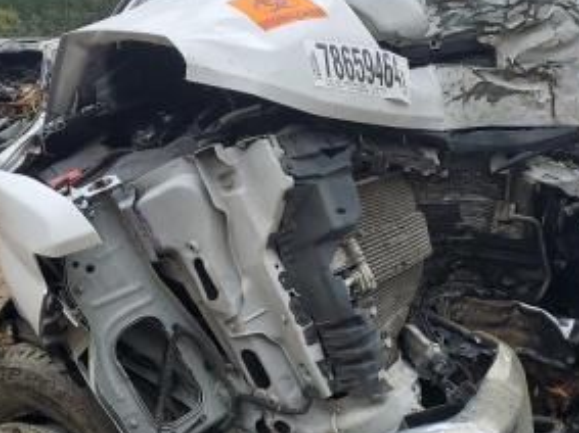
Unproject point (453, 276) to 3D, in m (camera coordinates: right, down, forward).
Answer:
(0.53, 0.20, 3.56)

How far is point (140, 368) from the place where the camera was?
274 cm

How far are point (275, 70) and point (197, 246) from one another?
1.46 ft

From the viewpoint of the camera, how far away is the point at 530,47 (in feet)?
10.7

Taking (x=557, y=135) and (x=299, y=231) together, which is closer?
(x=299, y=231)

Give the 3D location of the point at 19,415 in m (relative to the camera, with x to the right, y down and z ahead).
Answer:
(-0.71, 0.53, 2.98)

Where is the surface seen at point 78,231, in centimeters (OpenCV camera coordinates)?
(-47, 4, 252)

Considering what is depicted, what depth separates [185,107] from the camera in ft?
9.72

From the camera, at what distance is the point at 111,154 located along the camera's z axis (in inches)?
112

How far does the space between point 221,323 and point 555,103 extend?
52.2 inches

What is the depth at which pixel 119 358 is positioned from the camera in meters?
2.73

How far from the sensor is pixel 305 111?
2.61 m

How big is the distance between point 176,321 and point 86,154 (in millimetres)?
556

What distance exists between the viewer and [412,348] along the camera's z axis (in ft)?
9.70

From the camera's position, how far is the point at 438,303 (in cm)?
339

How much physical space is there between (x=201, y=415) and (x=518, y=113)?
1355 millimetres

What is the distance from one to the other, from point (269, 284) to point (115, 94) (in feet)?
2.53

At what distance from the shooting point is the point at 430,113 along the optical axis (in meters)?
2.99

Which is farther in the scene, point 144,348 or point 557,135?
point 557,135

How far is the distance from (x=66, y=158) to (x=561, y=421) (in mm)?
1669

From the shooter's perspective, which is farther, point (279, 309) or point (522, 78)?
point (522, 78)
